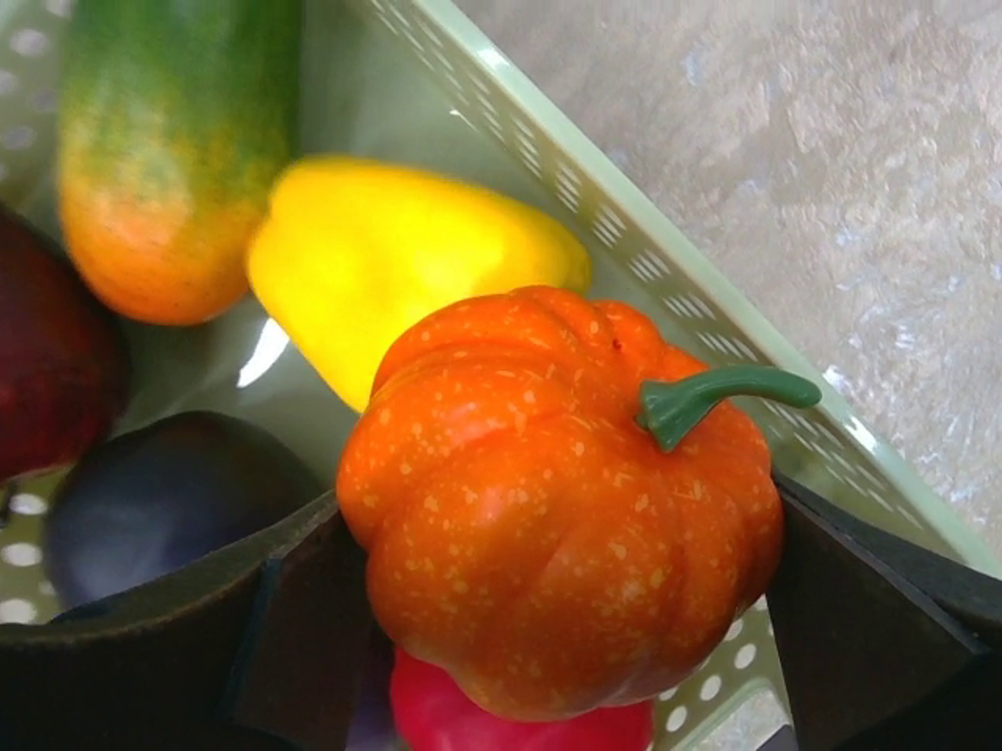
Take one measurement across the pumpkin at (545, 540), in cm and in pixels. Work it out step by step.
Real size ≈ 7.0 cm
Edge pixels: (477, 703), (641, 314)
Size in pixels = √((641 - 477)² + (703 - 314)²) = 422 px
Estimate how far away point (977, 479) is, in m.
0.24
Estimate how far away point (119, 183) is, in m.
0.17
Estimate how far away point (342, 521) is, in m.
0.11
